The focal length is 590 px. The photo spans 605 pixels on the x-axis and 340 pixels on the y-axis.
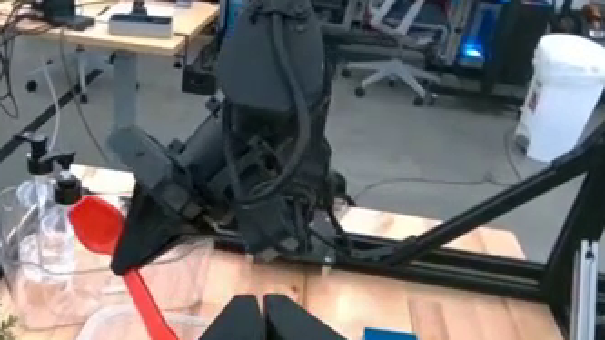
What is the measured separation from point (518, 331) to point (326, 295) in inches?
9.72

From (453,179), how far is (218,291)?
2.55m

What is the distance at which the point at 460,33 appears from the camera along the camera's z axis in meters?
4.01

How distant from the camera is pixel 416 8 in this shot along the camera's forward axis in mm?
3907

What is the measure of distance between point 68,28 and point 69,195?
5.034 ft

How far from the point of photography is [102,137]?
9.725 ft

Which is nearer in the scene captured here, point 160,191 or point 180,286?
point 160,191

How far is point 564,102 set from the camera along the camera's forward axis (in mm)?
3333

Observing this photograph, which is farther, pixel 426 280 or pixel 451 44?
pixel 451 44

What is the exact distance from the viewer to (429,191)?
2.98 m

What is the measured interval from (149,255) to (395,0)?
3789 millimetres

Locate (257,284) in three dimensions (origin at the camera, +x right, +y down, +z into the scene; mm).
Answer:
(-62, 154, 780)

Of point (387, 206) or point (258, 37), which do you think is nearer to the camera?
point (258, 37)

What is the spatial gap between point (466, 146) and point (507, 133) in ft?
1.34

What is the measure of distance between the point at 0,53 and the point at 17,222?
5.647 ft

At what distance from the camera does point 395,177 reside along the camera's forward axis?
3.05 m

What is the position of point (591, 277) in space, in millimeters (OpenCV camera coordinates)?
(358, 137, 789)

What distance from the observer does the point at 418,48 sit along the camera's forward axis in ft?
12.82

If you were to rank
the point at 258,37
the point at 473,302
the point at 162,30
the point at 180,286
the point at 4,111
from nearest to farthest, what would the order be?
1. the point at 258,37
2. the point at 180,286
3. the point at 473,302
4. the point at 162,30
5. the point at 4,111

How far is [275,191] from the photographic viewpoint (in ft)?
1.23

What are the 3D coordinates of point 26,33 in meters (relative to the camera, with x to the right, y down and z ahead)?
(-0.938, -0.467, 1.924)

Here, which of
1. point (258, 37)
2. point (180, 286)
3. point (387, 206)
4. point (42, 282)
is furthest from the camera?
point (387, 206)

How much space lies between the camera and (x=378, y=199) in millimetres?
2832
